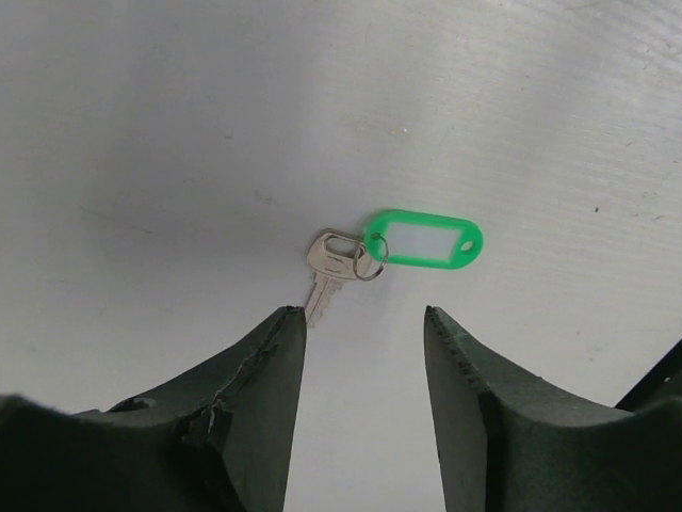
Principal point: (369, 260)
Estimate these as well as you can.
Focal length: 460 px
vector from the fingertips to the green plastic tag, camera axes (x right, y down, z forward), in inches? 1.1, -1.0, 1.4
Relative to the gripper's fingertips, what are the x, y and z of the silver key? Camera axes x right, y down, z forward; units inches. -0.5, -0.7, 1.4
